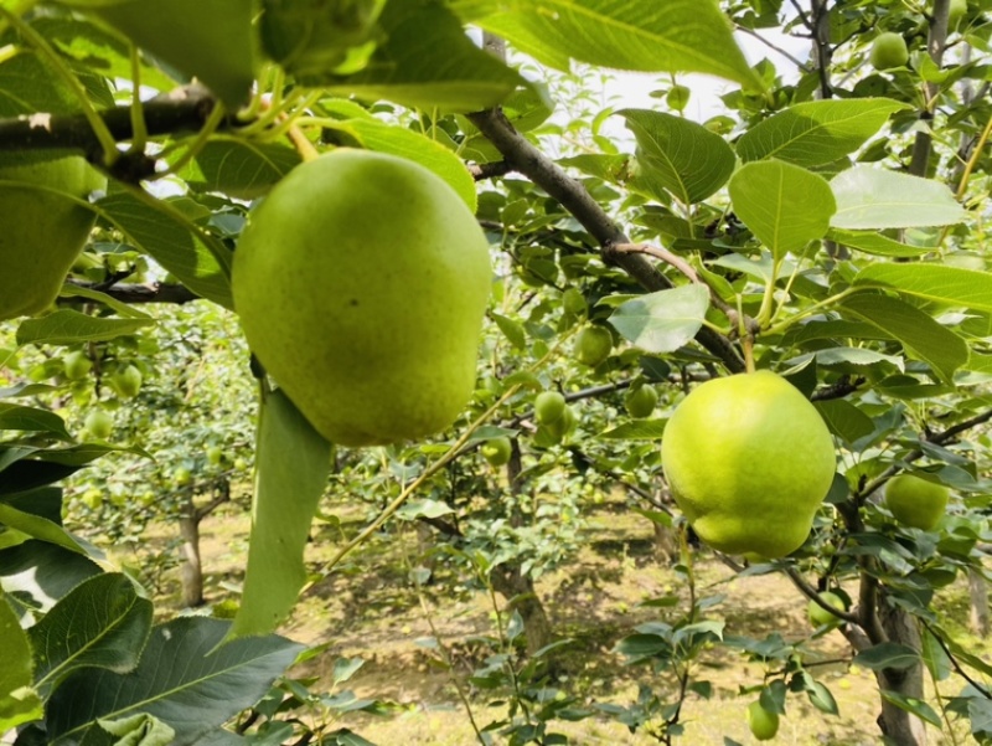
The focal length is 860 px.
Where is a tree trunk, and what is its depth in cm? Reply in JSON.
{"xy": [520, 580], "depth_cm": 256.1}
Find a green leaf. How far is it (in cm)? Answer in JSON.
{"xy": [280, 513], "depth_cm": 29.4}
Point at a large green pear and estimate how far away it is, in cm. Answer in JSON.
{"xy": [366, 296], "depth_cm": 27.7}
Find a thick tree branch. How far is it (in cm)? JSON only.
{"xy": [588, 216], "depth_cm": 56.3}
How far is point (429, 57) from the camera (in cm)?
24.6
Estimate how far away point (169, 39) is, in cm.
23.7
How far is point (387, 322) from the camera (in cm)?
28.1
